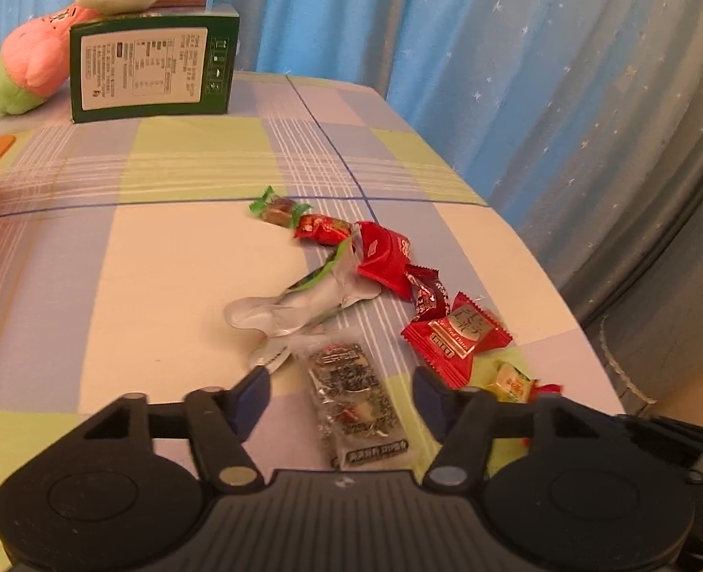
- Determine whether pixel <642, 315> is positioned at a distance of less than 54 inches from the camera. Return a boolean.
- True
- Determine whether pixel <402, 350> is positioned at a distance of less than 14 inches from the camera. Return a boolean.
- True
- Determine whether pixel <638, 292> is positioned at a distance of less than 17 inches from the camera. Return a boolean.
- False
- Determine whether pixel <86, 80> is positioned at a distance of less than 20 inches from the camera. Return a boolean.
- True
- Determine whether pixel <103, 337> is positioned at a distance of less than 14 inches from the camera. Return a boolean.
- True
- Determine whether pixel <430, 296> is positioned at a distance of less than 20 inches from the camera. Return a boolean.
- True
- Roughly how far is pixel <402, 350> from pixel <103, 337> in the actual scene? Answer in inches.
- 7.4 inches.
